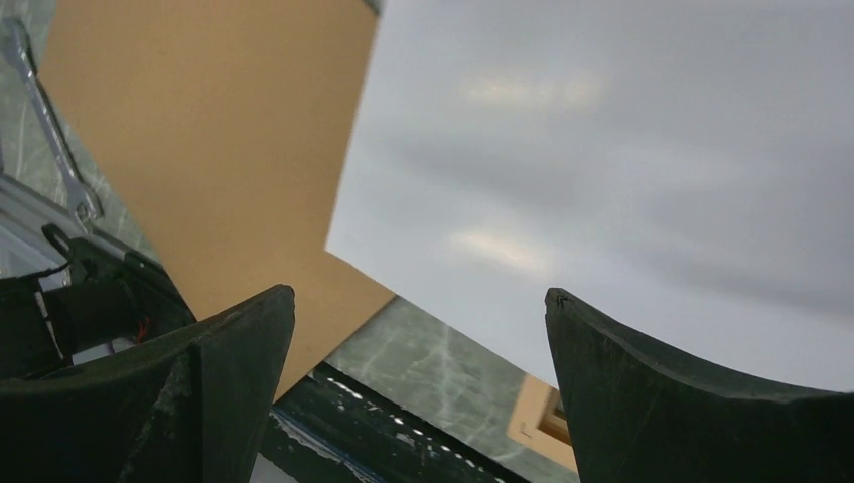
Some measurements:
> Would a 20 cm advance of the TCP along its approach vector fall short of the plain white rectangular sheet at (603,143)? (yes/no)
no
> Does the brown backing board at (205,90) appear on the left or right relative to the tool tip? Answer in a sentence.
The lateral correction needed for the brown backing board at (205,90) is to the left.
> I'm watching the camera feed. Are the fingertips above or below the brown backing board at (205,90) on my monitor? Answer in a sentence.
In the 2D image, the fingertips are below the brown backing board at (205,90).
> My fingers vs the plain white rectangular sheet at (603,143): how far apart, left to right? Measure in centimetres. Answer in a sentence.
Compared with the fingertips, the plain white rectangular sheet at (603,143) sits off to the side by 9 cm right.
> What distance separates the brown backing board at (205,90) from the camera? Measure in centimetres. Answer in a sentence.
Looking through the camera, the brown backing board at (205,90) is about 33 cm away.
